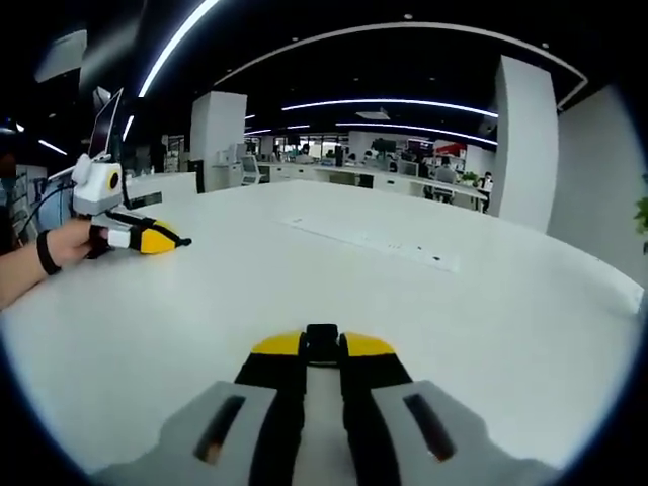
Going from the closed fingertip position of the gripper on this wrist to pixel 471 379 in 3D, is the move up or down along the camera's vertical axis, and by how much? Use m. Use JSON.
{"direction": "down", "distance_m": 0.031}

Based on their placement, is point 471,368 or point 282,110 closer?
point 471,368

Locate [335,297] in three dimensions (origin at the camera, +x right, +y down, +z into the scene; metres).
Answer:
(0.011, 0.045, 0.176)

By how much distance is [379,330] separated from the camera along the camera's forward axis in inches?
5.51

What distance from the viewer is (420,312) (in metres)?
0.158

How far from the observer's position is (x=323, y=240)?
294mm

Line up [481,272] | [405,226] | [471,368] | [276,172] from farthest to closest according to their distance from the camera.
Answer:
1. [276,172]
2. [405,226]
3. [481,272]
4. [471,368]

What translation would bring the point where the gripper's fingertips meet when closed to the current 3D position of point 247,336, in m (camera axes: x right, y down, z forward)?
(-0.062, 0.007, 0.000)

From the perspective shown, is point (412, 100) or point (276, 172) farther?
point (412, 100)

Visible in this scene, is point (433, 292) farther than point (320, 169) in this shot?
No

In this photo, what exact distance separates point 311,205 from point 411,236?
25.0 centimetres

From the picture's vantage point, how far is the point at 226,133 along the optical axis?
4.003 meters

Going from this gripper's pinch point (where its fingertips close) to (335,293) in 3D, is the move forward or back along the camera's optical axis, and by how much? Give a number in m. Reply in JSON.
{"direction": "forward", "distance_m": 0.054}

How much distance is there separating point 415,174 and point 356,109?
239.2cm

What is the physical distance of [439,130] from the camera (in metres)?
4.286

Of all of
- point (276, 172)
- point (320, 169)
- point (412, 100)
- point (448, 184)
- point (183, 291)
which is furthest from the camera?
point (412, 100)

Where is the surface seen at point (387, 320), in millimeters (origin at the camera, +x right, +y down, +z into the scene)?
(49, 58, 150)

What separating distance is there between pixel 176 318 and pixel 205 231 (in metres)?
0.204

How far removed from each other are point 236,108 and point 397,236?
5.230m

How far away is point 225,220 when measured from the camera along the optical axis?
0.362 metres

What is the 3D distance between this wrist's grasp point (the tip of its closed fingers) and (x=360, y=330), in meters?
0.021

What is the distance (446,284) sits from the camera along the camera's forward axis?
19.7 cm

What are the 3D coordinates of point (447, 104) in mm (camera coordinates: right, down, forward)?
(2538, -2834, 3147)

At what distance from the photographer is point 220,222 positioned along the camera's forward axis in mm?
351

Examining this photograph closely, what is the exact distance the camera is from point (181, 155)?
14.022ft

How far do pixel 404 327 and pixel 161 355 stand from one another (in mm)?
172

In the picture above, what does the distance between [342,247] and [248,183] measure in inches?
137.70
